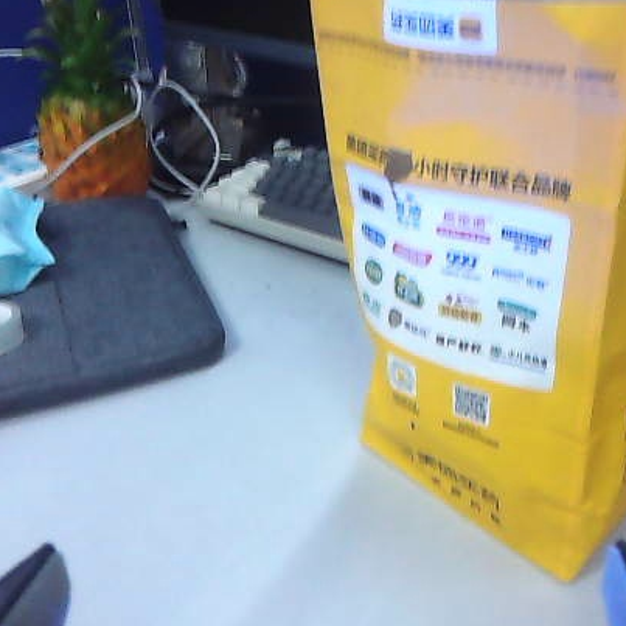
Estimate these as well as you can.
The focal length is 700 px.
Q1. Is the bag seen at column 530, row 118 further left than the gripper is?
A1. no

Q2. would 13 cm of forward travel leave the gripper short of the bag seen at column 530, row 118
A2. yes

